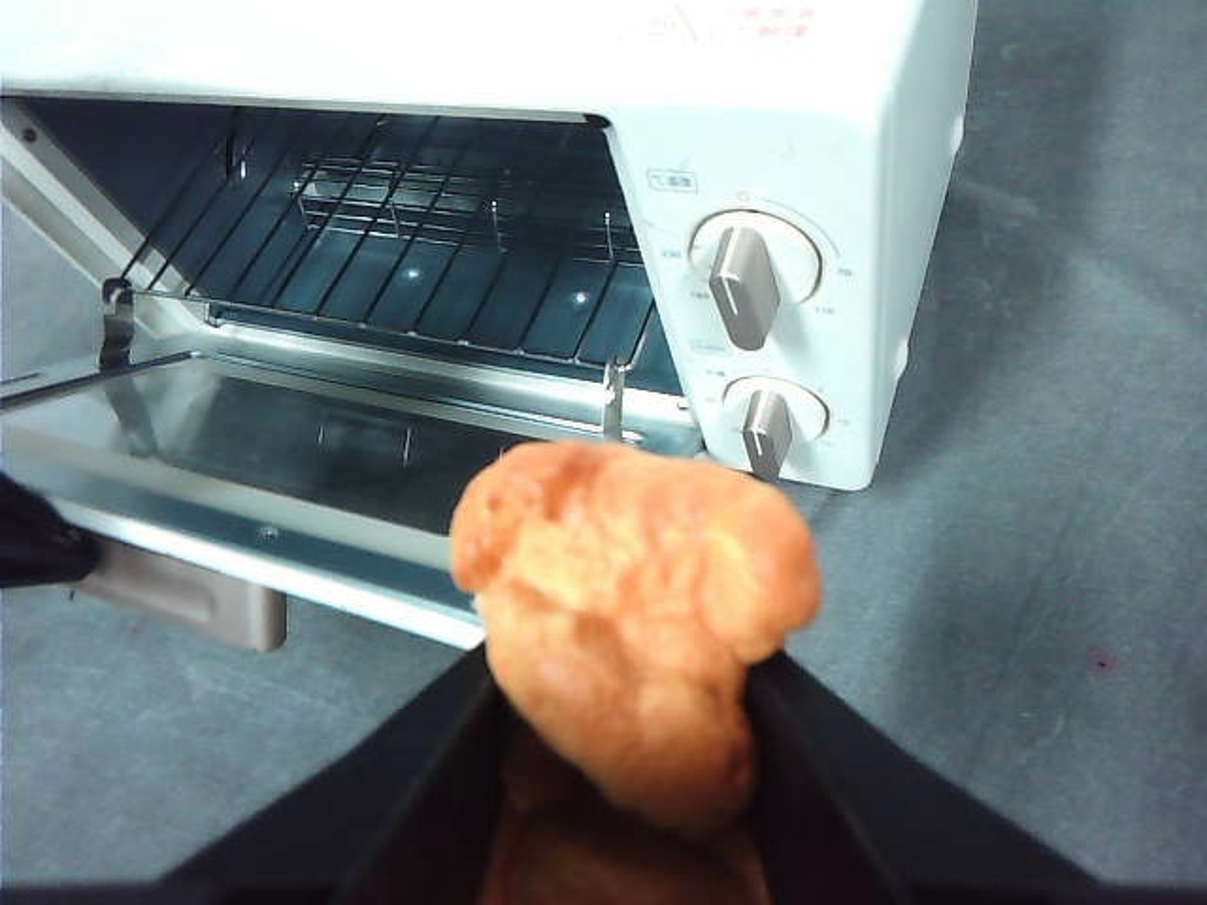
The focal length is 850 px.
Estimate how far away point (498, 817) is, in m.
0.106
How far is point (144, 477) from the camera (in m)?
0.268
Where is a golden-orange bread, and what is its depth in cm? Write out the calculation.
Location: (634, 575)
Edge pixels: (565, 757), (672, 459)
Size in pixels = √((672 − 565)² + (757 − 459)²) = 317 px
Physical size ≈ 3.5 cm
Depth = focal length × physical size ÷ size in pixels = 850 × 3.5 ÷ 317 = 9.4 cm
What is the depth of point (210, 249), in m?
0.428
